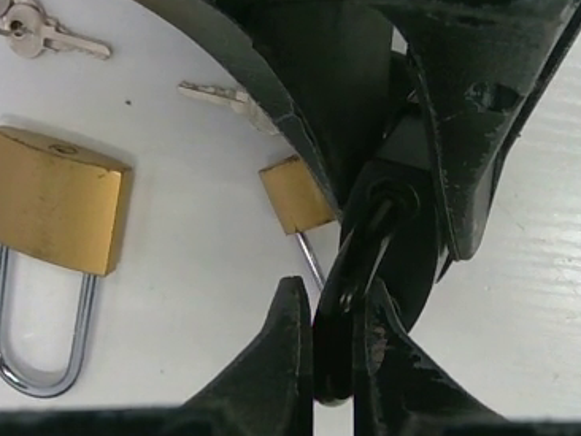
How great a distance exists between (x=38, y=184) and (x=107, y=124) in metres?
0.032

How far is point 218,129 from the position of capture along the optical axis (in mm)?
219

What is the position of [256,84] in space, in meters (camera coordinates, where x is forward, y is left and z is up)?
(0.113, 0.006, 0.024)

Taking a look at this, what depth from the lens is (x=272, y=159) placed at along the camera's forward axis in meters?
0.217

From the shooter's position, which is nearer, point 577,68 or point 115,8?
point 577,68

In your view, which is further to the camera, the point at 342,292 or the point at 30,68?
the point at 30,68

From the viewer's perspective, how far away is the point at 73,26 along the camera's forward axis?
22.0cm

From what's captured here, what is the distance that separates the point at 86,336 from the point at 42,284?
0.027m

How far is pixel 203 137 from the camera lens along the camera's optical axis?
221mm

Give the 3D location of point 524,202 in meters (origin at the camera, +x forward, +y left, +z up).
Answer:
(0.200, -0.078, 0.005)

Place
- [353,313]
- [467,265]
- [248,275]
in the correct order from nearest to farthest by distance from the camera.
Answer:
[353,313], [467,265], [248,275]

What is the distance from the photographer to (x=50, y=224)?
0.758 feet

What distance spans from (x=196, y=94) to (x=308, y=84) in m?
0.105

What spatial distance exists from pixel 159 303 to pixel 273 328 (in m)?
0.147

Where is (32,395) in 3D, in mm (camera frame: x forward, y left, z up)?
(272, 108, -75)

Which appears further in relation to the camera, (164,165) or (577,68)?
(164,165)

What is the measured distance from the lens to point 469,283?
0.700 ft

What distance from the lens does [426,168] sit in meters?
0.135

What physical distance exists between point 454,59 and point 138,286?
7.57 inches

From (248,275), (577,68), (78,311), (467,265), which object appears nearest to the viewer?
(577,68)

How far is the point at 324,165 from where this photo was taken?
133 millimetres

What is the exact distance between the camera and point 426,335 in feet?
0.733

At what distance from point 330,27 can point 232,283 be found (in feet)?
0.442
